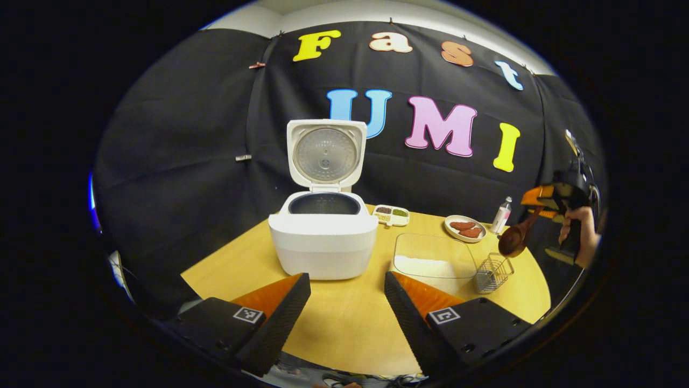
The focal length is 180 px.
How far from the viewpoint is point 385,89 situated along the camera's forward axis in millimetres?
658

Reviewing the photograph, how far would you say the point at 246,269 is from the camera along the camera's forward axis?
375 mm

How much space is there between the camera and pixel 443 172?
719 mm

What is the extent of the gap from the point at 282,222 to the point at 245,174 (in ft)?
2.610

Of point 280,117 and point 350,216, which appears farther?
point 280,117

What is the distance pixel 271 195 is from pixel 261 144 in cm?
36.1

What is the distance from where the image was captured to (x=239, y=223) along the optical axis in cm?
92.4

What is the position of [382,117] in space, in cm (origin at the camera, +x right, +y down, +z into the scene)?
(17.7, -42.8, 71.8)

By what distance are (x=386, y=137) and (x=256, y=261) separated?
770 mm

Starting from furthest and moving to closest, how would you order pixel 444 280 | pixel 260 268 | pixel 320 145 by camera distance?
pixel 320 145 > pixel 260 268 > pixel 444 280

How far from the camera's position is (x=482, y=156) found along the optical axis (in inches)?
24.53

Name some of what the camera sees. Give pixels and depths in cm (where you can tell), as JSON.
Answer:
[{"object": "chopstick holder", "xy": [492, 272]}, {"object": "rice container", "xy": [433, 259], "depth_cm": 42.7}, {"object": "open rice cooker", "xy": [323, 237], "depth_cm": 30.3}]

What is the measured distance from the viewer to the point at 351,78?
0.674 m

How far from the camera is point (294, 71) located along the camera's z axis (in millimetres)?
712

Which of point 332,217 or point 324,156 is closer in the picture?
point 332,217

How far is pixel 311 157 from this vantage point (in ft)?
1.697

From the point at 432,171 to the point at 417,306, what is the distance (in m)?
0.782

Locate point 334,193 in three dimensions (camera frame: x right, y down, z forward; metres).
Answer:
(-0.035, -0.015, 0.549)
